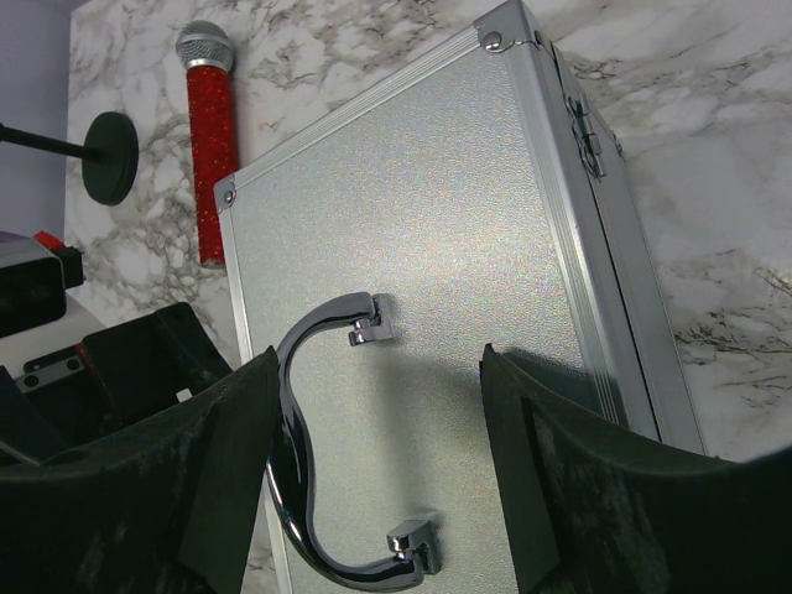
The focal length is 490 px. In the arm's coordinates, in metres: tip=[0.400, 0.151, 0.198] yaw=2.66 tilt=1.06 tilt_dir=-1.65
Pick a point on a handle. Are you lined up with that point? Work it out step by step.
Handle: pixel (359, 309)
Spot straight below the gripper: (420, 359)
Gap right in the picture: about -0.018 m
Gap up in the picture: about 0.018 m
Picture right, in the arm's axes = (cos(yaw), sin(yaw)) = (cos(2.66), sin(2.66)) = (-0.886, 0.463)
Picture up, in the arm's axes = (-sin(yaw), cos(yaw)) = (-0.463, -0.886)
Move = gap right * picture right + gap up * picture up = -0.018 * (-0.886, 0.463) + 0.018 * (-0.463, -0.886) = (0.008, -0.024) m
Target = tip + move = (0.400, 0.151) + (0.008, -0.024) = (0.408, 0.127) m
Length of the move = sqrt(0.008^2 + (-0.024)^2) = 0.025 m
Lined up (within 0.02 m)? 0.025 >= 0.02, so no
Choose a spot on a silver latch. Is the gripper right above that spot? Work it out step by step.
Silver latch: pixel (589, 145)
Spot straight below the gripper: (420, 359)
Gap right in the picture: about 0.049 m
Gap up in the picture: about 0.076 m
Picture right, in the arm's axes = (cos(yaw), sin(yaw)) = (cos(2.66), sin(2.66)) = (-0.886, 0.463)
Picture up, in the arm's axes = (-sin(yaw), cos(yaw)) = (-0.463, -0.886)
Move = gap right * picture right + gap up * picture up = 0.049 * (-0.886, 0.463) + 0.076 * (-0.463, -0.886) = (-0.079, -0.045) m
Target = tip + move = (0.400, 0.151) + (-0.079, -0.045) = (0.321, 0.106) m
Length of the move = sqrt((-0.079)^2 + (-0.045)^2) = 0.091 m
Lined up (within 0.02 m)? 0.091 >= 0.02, so no
